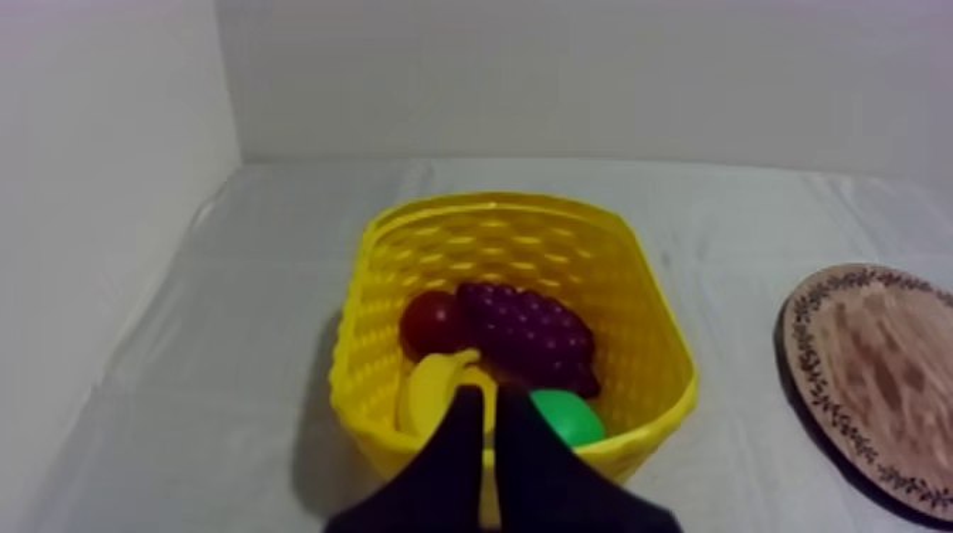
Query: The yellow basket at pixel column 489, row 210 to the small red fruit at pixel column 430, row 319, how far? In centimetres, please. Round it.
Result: Approx. 9 cm
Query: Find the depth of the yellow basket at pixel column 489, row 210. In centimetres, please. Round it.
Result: Approx. 41 cm
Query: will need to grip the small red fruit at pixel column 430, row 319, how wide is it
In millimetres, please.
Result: Approx. 46 mm
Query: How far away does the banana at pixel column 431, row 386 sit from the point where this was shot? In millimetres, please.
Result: Approx. 353 mm
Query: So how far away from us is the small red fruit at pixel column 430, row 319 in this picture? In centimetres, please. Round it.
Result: Approx. 39 cm
